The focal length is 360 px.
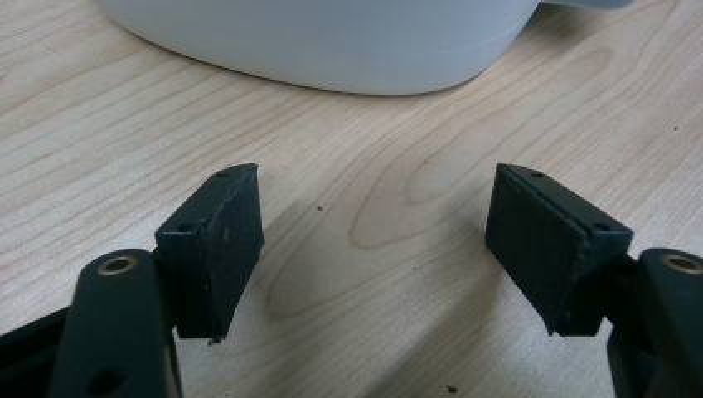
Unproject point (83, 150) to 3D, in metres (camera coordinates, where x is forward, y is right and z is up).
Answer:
(0.120, -0.090, 0.017)

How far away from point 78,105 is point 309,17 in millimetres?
91

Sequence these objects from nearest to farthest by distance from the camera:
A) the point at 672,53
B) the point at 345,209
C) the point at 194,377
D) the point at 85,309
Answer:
1. the point at 85,309
2. the point at 194,377
3. the point at 345,209
4. the point at 672,53

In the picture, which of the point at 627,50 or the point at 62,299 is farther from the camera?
the point at 627,50

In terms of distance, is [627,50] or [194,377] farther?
[627,50]

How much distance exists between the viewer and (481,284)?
0.101 meters

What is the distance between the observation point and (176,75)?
134 mm

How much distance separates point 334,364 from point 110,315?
5.8cm

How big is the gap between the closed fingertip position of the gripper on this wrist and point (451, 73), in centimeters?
5.0

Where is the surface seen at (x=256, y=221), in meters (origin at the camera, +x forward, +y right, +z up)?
(0.089, -0.024, -0.005)

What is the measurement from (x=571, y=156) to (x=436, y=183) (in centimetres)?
4.7

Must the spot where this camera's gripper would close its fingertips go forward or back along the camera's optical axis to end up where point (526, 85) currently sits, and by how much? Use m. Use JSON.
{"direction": "forward", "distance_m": 0.021}

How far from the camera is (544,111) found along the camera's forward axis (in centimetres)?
12.8

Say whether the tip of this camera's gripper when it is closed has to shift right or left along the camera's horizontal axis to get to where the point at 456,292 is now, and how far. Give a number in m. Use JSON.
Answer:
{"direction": "right", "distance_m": 0.019}

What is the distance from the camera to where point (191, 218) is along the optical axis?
2.43 inches

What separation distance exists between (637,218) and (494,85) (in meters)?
0.064

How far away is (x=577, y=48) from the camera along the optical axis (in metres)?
0.141

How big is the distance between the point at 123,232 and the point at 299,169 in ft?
0.184

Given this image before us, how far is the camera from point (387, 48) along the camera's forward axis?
4.23 inches

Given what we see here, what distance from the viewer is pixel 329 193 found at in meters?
0.113

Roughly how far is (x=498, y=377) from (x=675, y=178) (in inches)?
3.51

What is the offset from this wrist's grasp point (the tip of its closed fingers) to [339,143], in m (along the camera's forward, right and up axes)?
(0.010, -0.014, 0.021)

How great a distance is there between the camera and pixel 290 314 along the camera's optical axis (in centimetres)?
9.8

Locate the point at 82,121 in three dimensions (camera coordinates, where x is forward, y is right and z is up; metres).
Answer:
(0.124, -0.094, 0.027)

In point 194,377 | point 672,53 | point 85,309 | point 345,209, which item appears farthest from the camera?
point 672,53

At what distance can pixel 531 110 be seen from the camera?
128 mm
